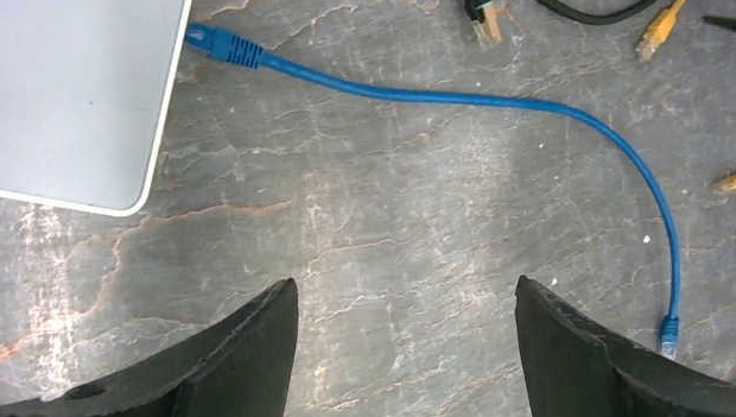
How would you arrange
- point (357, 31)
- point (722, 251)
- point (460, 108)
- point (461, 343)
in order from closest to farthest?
1. point (357, 31)
2. point (460, 108)
3. point (461, 343)
4. point (722, 251)

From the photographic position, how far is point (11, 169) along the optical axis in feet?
0.666

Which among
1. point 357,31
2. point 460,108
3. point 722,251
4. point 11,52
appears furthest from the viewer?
point 722,251

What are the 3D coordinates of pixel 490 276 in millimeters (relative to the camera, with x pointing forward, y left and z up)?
(329, -81, -44)

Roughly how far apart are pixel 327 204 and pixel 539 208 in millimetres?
149

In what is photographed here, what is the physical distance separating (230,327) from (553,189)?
28.2cm

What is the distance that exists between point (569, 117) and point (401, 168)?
13.0cm

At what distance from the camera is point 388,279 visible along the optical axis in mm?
298

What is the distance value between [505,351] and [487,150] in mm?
138

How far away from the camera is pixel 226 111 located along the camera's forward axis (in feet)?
0.824

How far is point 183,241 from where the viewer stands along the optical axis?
0.252 meters

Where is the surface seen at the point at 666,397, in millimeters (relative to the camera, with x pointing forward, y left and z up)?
(63, -39, -25)

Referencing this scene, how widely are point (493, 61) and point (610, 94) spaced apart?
0.341 ft

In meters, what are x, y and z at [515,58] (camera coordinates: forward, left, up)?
(0.313, -0.091, 0.092)

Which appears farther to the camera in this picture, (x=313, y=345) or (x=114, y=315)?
(x=313, y=345)

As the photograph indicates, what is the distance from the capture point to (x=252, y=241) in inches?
10.42

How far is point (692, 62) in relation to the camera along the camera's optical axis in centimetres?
37.9

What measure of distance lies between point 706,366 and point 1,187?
0.537 meters

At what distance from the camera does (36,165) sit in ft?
0.675

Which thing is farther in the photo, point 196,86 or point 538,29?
point 538,29

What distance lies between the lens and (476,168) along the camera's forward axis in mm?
312

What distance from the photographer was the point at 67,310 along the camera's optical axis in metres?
0.237

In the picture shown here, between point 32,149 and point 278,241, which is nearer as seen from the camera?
point 32,149
